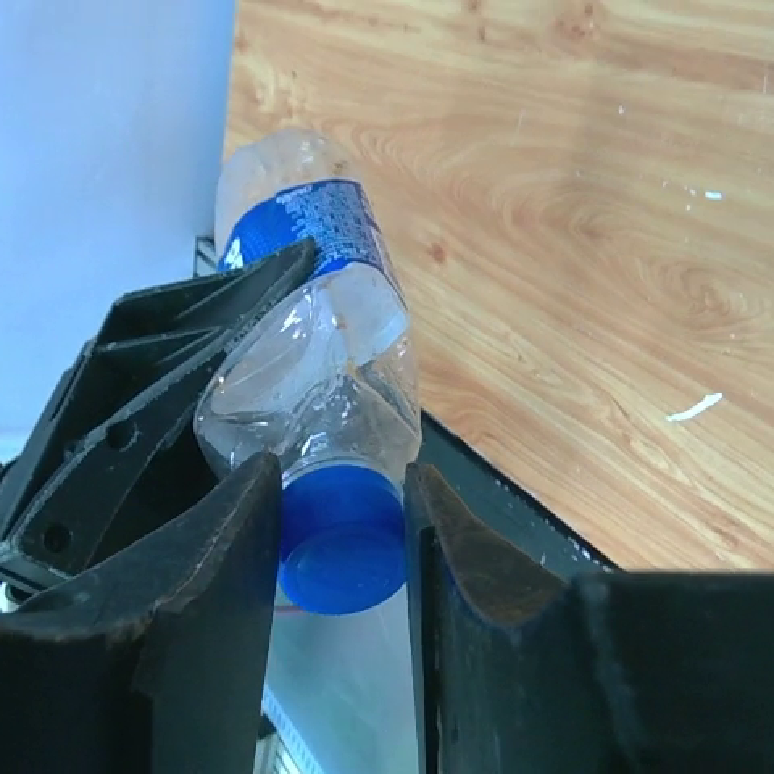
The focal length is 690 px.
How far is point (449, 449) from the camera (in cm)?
51.1
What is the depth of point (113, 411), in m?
0.22
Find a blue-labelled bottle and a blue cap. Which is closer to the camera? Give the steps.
Blue-labelled bottle: at (313, 402), depth: about 16.6 cm
Blue cap: at (341, 573), depth: about 14.4 cm
Depths: 14.4 < 16.6
Closer: blue cap
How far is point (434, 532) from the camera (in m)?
0.10
